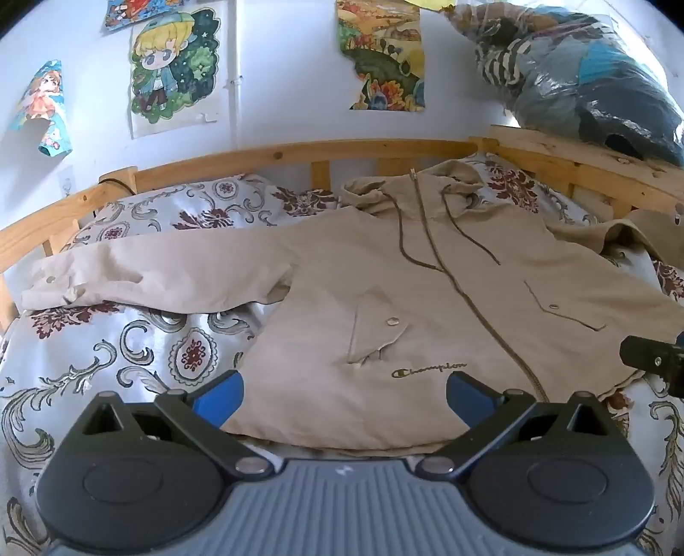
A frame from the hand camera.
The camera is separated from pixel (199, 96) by 65.3 cm.
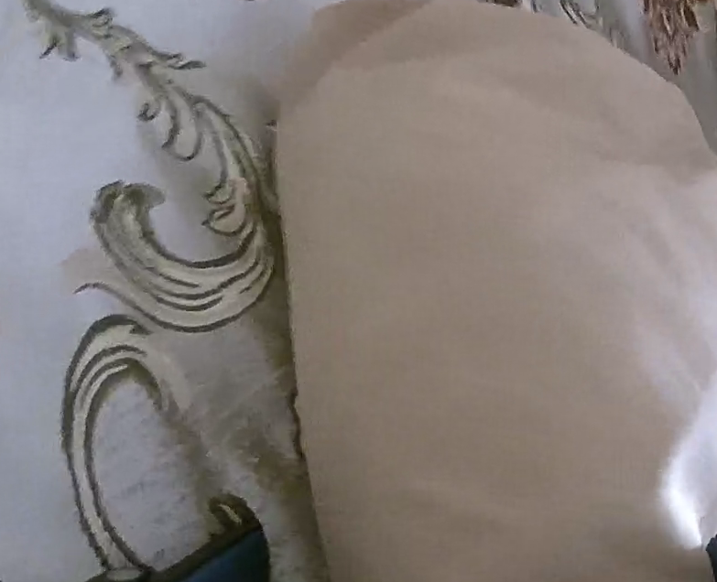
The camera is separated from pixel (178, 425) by 15.6 cm.
